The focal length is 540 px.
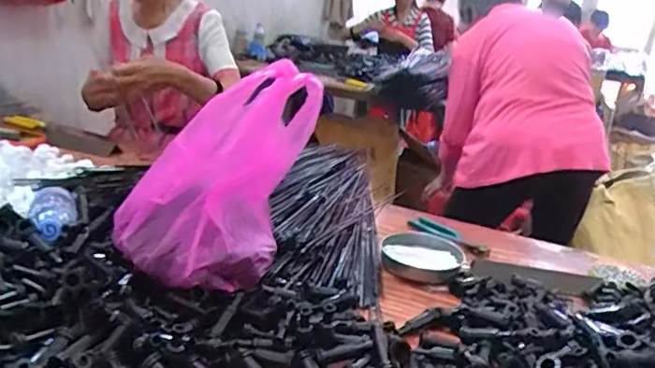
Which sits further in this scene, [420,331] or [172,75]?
[172,75]

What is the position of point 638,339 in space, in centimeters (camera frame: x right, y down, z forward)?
(34.7, 17.4, 60.8)

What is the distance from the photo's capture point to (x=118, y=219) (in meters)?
0.73

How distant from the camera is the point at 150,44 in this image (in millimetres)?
1566

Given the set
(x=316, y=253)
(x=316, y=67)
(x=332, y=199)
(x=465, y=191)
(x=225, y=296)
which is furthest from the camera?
(x=316, y=67)

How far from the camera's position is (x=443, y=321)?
69.7 cm

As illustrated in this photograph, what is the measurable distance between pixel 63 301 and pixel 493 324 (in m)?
0.51

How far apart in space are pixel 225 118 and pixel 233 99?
0.116 feet

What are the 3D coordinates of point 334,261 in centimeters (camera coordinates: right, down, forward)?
(1.0, 11.2, 79.3)

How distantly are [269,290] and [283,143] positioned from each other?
189 millimetres

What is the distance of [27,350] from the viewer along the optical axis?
56.0cm

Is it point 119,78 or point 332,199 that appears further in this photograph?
point 119,78

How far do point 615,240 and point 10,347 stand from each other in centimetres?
166.1

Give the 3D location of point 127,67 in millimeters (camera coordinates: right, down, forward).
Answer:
(-470, -274, 1281)

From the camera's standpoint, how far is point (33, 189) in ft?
2.99

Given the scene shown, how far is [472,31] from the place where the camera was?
5.090 ft

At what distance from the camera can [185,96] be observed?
55.53 inches

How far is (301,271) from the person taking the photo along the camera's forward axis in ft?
2.49

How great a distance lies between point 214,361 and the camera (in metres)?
0.57

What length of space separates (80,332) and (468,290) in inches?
19.84

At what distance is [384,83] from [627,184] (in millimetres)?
1012

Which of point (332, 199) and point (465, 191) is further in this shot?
point (465, 191)

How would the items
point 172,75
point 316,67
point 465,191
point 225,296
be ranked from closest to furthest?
point 225,296 < point 172,75 < point 465,191 < point 316,67
